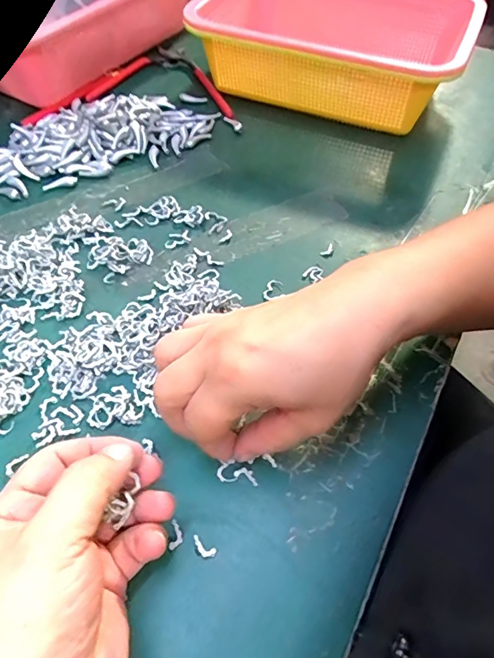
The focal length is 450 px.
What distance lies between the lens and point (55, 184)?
1.287 feet

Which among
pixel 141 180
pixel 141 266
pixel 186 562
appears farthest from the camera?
pixel 141 180

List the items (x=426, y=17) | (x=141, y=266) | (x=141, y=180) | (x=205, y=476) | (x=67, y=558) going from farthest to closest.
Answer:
1. (x=426, y=17)
2. (x=141, y=180)
3. (x=141, y=266)
4. (x=205, y=476)
5. (x=67, y=558)

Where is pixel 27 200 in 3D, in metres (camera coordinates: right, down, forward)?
(-0.188, -0.110, 0.383)

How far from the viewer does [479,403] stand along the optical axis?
1.681ft

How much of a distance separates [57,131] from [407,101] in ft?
1.044

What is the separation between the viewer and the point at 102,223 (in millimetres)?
362

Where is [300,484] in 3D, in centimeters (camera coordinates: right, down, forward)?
(3.0, 8.6, 24.7)

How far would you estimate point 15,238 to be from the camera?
1.157 feet

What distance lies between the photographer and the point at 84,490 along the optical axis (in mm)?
168

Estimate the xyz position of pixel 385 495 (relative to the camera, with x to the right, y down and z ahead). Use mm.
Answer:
(75, 91, 244)

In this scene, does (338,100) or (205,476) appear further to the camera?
(338,100)

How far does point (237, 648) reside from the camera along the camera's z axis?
204 mm

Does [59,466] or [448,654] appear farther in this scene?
[59,466]

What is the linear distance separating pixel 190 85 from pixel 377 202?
0.847 feet

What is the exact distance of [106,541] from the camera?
209mm

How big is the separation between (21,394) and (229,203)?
0.221 meters

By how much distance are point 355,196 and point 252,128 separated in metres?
0.137

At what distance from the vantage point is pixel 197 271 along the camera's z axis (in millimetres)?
338

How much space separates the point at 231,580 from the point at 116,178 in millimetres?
335

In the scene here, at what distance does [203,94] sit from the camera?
478 mm

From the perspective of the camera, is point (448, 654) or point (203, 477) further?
point (203, 477)

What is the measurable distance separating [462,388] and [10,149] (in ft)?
1.763
